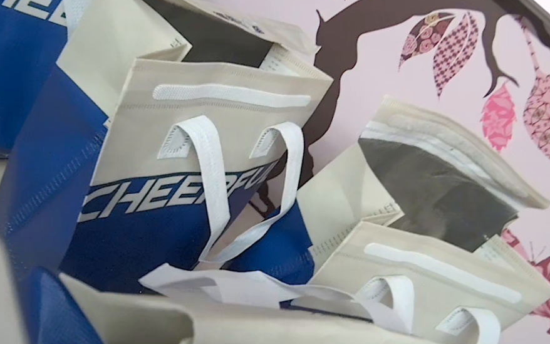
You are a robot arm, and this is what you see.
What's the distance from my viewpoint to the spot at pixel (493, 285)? 327 mm
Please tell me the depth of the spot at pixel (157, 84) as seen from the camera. 252 mm
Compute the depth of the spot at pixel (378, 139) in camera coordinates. 322 mm
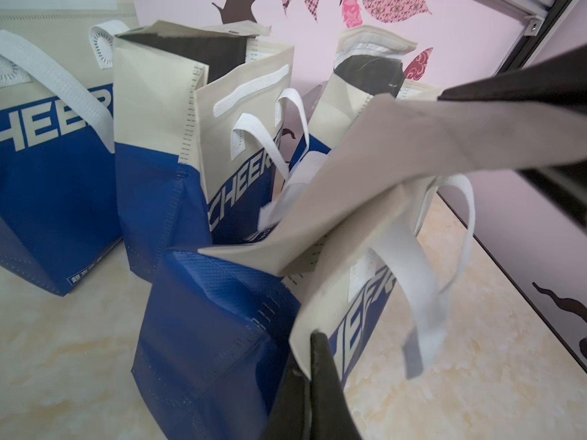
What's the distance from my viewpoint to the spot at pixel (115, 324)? 294 mm
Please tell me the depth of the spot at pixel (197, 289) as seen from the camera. 97 mm
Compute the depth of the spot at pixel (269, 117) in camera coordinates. 245 mm
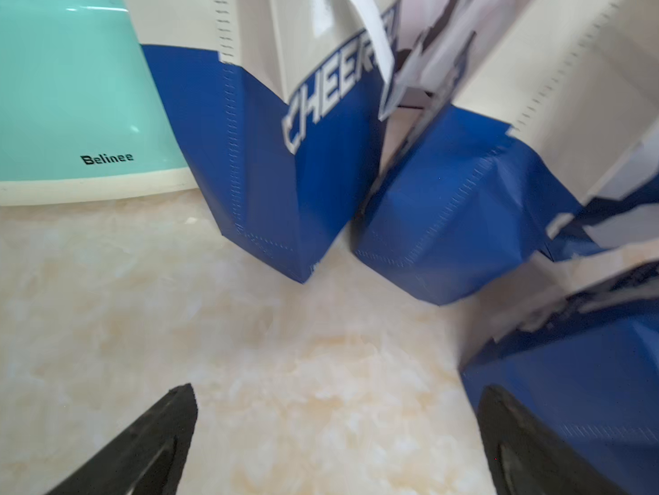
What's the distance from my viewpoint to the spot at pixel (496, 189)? 194 mm
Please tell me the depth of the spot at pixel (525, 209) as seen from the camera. 190 mm
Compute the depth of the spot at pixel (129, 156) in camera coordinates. 287 mm
